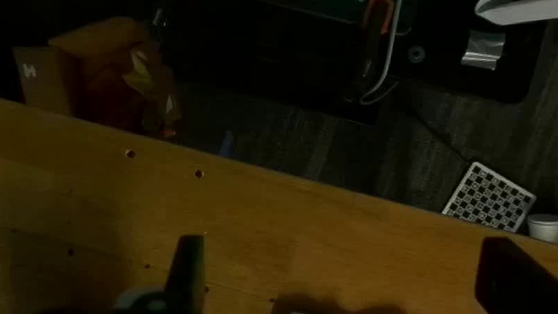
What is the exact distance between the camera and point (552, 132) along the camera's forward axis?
147.9 centimetres

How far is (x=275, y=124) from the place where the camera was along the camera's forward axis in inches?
58.66

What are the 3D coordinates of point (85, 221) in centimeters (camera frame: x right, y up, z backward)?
(-22.0, -7.3, -56.6)

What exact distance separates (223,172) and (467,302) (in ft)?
1.00

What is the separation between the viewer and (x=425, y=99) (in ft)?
4.85

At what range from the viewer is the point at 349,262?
1.876ft

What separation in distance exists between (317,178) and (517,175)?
1.813 feet

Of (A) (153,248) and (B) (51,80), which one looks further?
(B) (51,80)

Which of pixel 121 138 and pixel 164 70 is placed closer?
pixel 121 138

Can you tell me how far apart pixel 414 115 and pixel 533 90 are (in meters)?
0.33

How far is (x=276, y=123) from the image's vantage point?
1.49 m

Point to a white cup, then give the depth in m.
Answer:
(546,229), 1.378 m

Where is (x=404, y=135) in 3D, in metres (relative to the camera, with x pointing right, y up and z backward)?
(0.352, 0.059, -1.482)

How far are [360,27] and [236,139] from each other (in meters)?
0.92

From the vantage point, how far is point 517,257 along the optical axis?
0.475ft

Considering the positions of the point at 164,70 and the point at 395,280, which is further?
the point at 164,70

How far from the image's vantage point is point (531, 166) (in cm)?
147.8

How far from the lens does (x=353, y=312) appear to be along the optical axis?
1.877 ft
